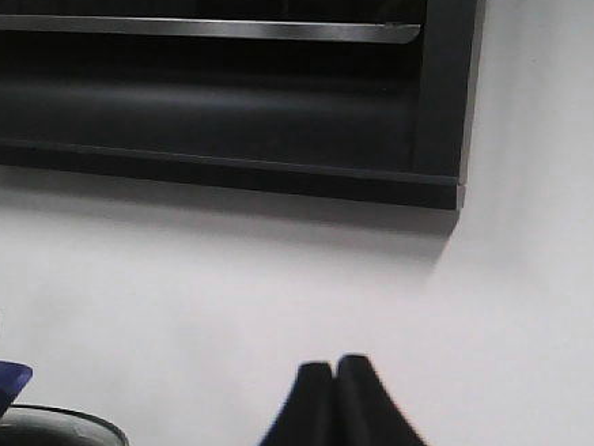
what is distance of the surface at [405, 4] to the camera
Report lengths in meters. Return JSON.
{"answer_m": 0.511}
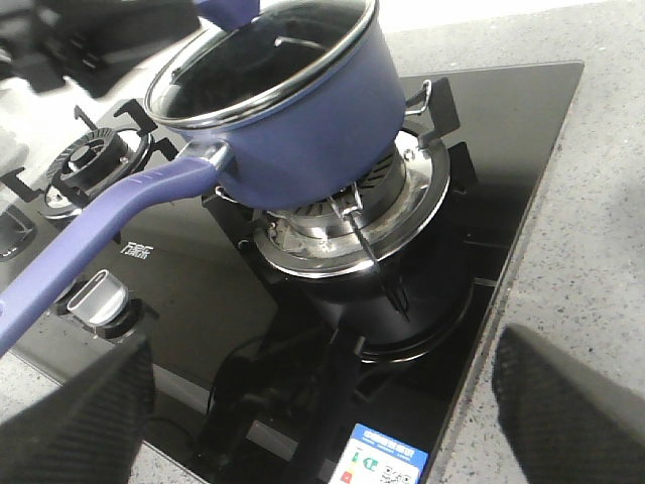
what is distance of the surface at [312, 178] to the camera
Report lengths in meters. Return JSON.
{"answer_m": 0.320}
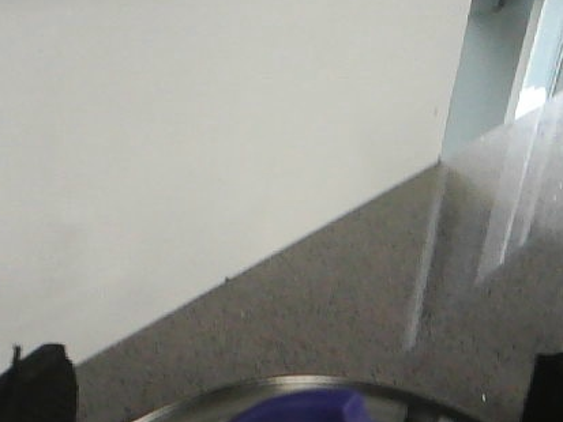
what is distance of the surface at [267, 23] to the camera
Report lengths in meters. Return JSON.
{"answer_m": 0.478}
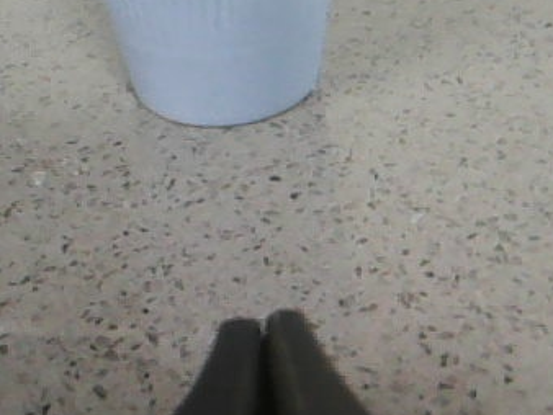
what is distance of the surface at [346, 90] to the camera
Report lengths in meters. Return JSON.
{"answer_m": 0.234}
